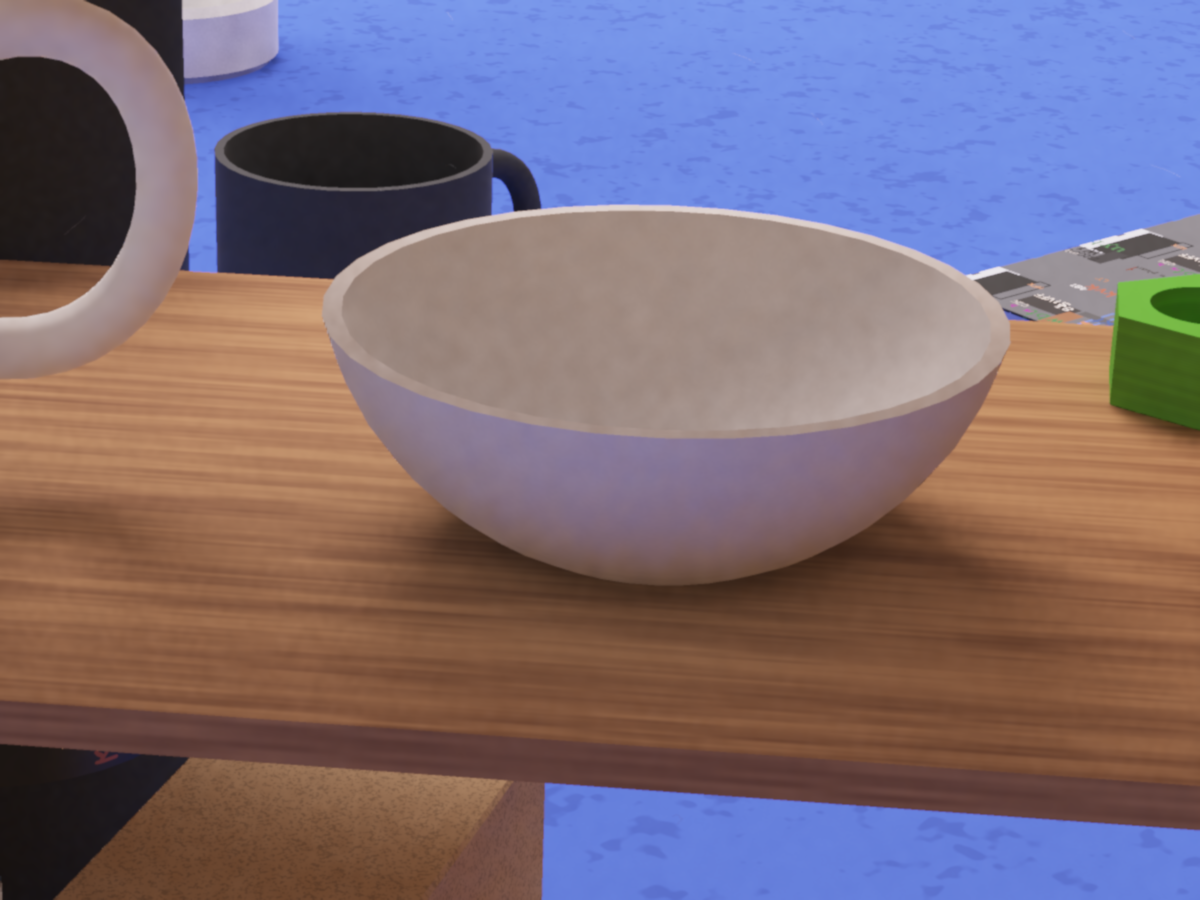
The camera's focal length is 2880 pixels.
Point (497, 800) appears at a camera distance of 54.0 centimeters.
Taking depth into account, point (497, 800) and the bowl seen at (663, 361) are 10.0 centimeters apart.
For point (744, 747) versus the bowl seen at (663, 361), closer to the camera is point (744, 747).
